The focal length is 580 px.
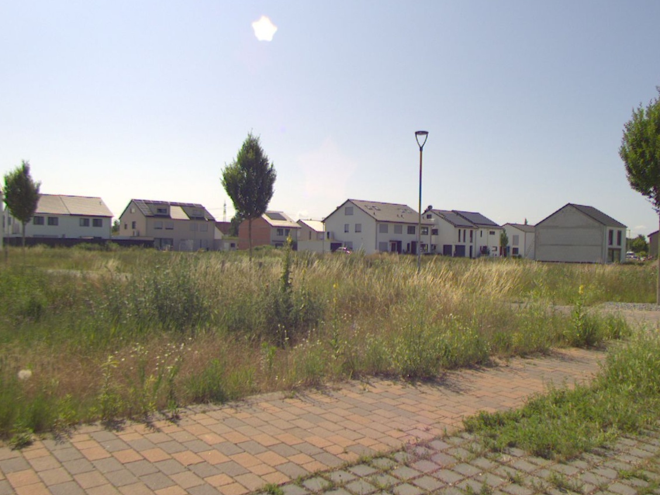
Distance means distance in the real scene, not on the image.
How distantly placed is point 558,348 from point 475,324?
171 centimetres

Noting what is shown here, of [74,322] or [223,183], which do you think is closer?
[74,322]

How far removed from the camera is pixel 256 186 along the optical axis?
2357cm

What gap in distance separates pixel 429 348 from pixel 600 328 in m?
3.76

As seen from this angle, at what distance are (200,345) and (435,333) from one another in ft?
10.9

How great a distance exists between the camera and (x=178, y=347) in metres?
6.66

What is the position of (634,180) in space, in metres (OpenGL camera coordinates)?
(8.80, 1.86, -16.81)

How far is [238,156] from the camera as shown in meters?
23.8

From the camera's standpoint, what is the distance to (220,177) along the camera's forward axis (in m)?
24.1

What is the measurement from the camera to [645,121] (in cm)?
1636

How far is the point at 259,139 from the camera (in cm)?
2435

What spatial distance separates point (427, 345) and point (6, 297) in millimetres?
12981

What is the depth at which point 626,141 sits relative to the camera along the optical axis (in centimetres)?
1657

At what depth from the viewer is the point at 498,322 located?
374 inches

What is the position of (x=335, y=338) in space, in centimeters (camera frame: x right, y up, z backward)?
(7, -121, -795)

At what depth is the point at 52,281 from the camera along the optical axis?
1755 centimetres

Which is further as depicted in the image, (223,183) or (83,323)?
(223,183)

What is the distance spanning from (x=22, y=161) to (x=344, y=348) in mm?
32704

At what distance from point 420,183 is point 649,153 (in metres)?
7.46

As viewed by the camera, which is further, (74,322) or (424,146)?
(424,146)

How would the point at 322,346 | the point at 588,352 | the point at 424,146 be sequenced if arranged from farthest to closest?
the point at 424,146 → the point at 588,352 → the point at 322,346

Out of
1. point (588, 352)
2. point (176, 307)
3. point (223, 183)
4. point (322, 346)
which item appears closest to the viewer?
point (322, 346)

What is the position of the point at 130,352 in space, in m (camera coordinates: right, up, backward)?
(-2.12, -1.08, -6.14)
